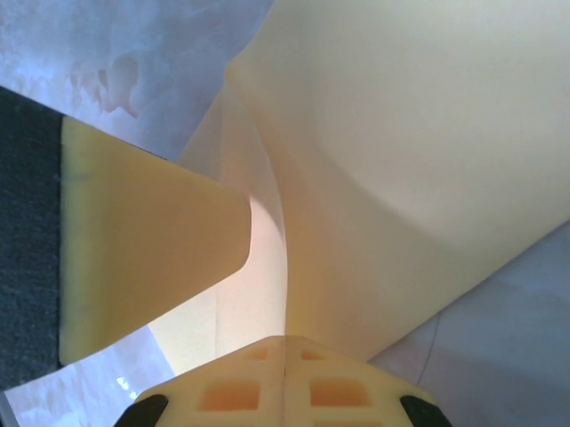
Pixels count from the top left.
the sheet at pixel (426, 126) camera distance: 8.3 cm
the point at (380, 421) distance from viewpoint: 5.7 cm
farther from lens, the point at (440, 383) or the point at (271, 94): the point at (271, 94)
